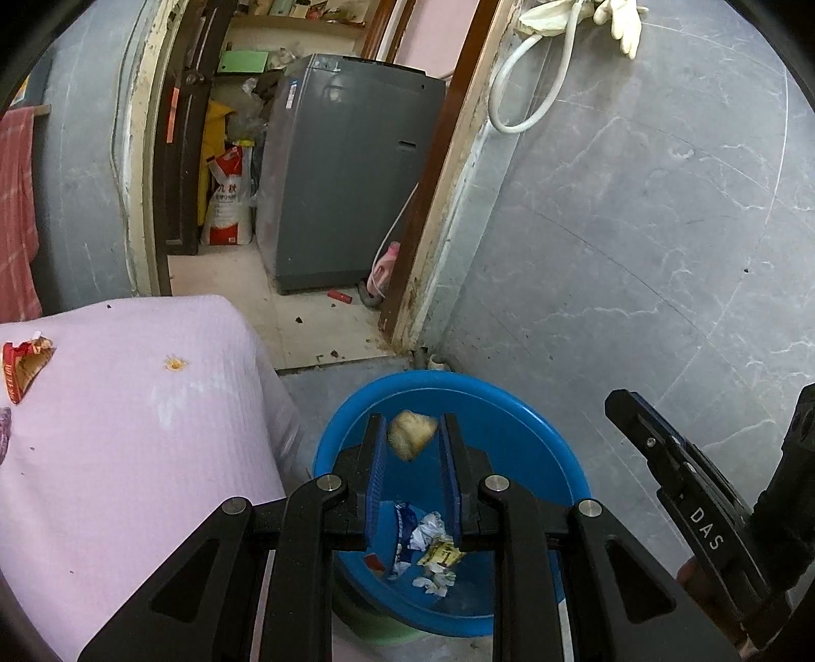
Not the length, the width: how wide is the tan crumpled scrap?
1.7 centimetres
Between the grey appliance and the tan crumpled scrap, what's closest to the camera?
the tan crumpled scrap
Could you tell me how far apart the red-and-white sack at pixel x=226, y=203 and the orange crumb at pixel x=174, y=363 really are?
137.8 centimetres
